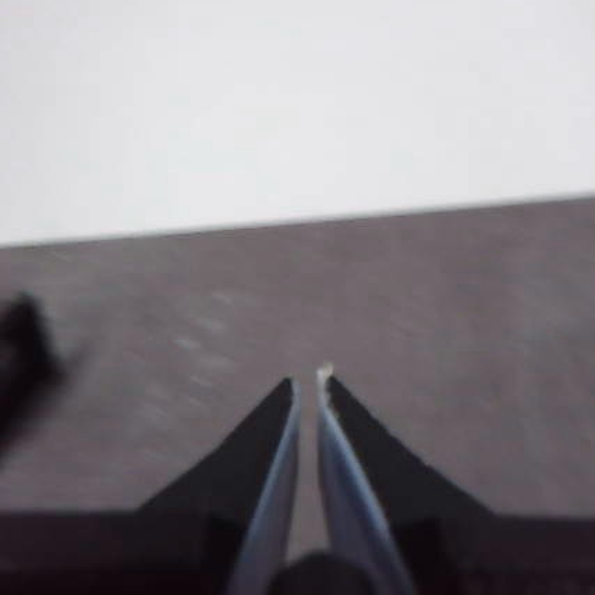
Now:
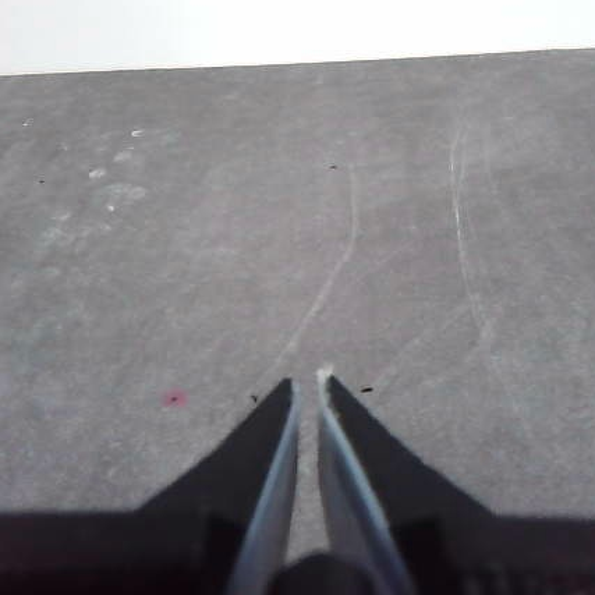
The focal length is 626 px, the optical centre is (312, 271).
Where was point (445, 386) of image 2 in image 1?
hidden
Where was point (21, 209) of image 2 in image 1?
[122, 382]
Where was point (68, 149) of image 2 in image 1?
[164, 317]
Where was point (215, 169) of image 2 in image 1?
[292, 336]
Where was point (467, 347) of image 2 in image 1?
hidden
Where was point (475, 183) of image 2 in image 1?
[541, 350]
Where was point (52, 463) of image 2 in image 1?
out of view
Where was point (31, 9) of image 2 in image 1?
[134, 183]
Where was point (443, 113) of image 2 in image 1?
[508, 269]
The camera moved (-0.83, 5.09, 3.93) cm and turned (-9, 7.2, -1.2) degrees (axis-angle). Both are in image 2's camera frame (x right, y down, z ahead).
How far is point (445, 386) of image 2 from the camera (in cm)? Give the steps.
Same point in image 1: hidden, so can't triangulate
Estimated depth ≈ 29.3 cm
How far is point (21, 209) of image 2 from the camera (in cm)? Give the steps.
Same point in image 1: (122, 382)
Lens distortion: small
With the camera's turn undone = (122, 382) rotated by (9, -7.2, 1.2) degrees = (34, 280)
Shift in y = 280 − 209 = 71 px
Pixels from centre = 280 − 271 = 9 px
Depth = (focal length × move down − pixels from centre × move ahead) ÷ shift = (626 × 5.09 − 9 × 3.93) ÷ 71 = (3186.34 − 35.37) ÷ 71 = 3150.97 ÷ 71 = 44.4 cm
